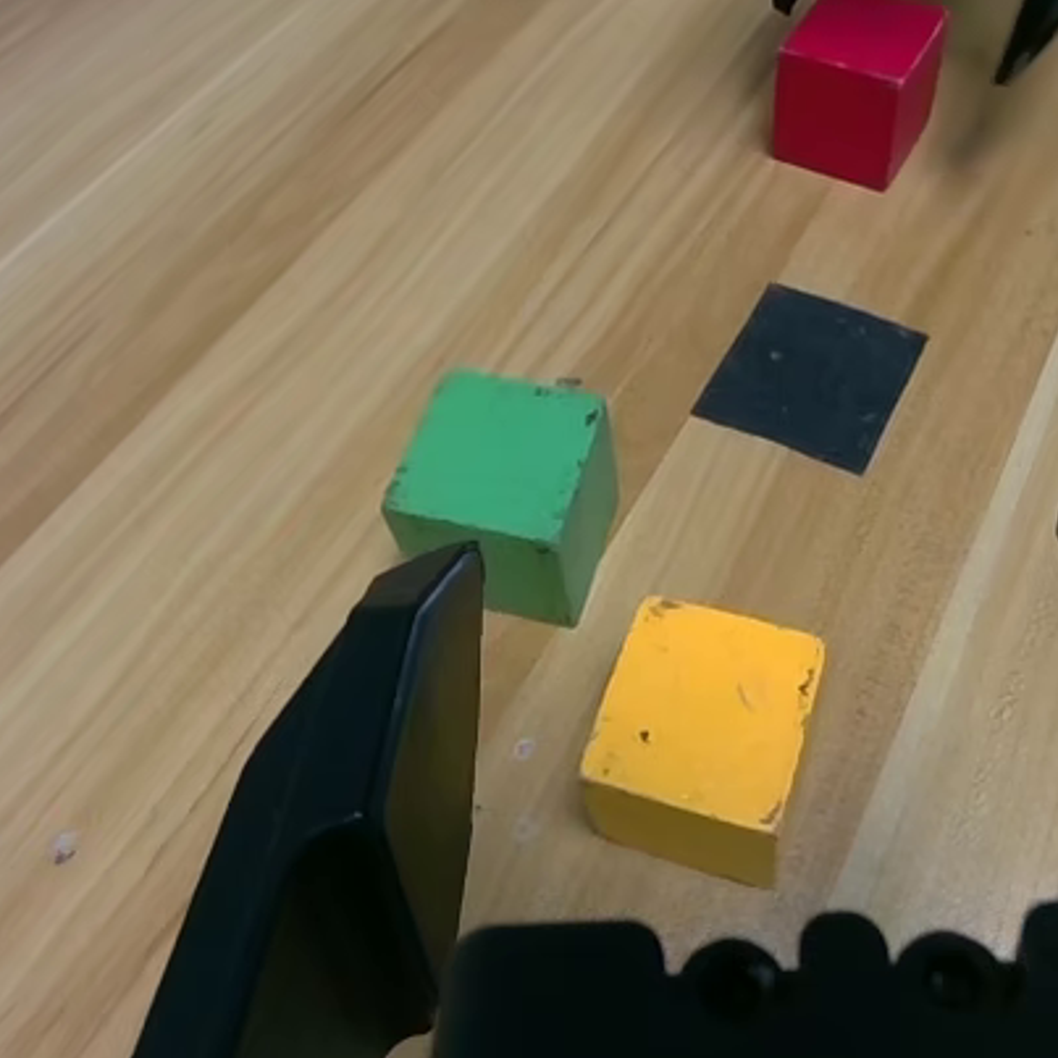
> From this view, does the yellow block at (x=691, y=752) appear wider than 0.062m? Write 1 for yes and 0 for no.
0
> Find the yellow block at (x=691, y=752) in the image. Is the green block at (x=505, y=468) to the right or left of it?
left
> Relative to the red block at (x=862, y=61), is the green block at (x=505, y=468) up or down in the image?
down
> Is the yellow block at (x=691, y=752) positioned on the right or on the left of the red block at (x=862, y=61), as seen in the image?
left
